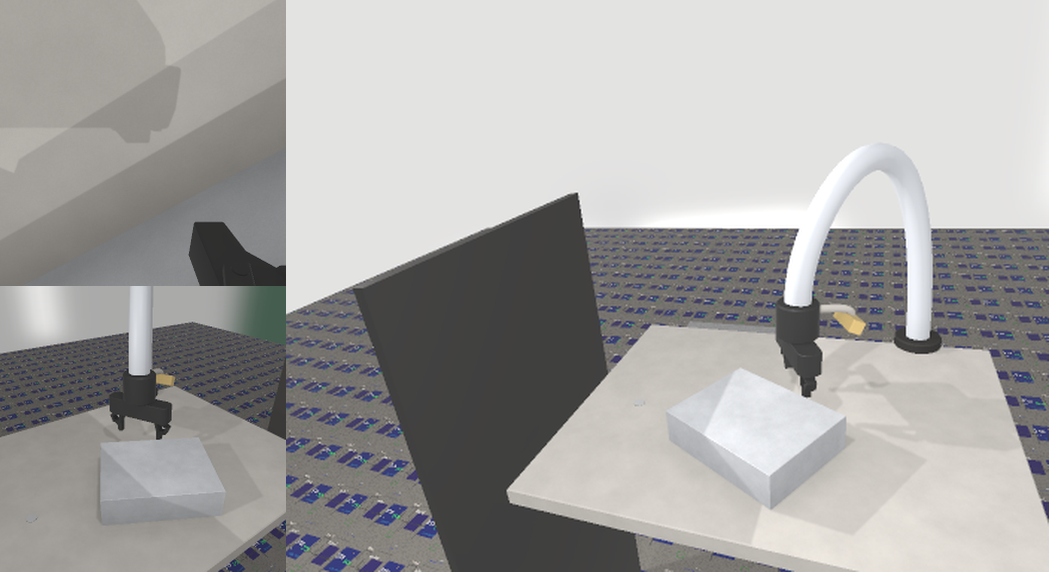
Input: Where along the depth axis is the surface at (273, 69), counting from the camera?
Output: The camera is 16.0cm from the surface at (273, 69).
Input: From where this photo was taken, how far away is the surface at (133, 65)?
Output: Around 15.0cm.
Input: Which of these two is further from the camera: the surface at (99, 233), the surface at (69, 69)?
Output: The surface at (99, 233), by depth.
